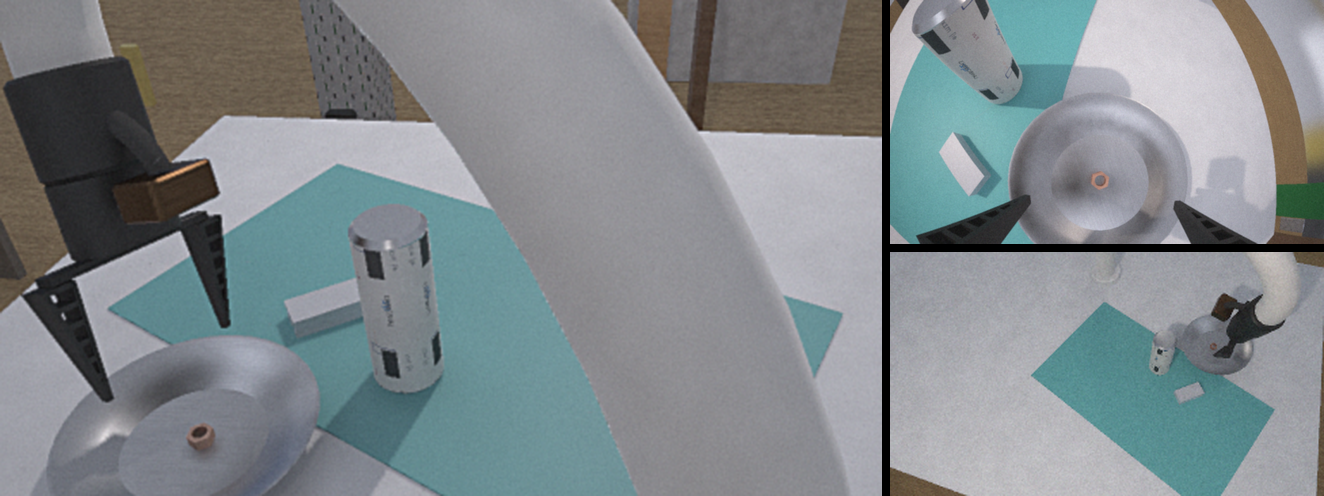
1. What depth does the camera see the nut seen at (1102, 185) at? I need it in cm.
It's about 16.1 cm away.
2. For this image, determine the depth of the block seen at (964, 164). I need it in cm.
The camera is 13.1 cm from the block seen at (964, 164).
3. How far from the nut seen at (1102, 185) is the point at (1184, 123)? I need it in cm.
roughly 12.9 cm
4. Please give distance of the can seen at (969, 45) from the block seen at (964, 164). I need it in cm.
12.4 cm
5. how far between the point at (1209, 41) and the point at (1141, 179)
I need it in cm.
It comes to 28.2 cm.
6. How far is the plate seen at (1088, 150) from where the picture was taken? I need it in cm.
Roughly 17.2 cm from the viewpoint.
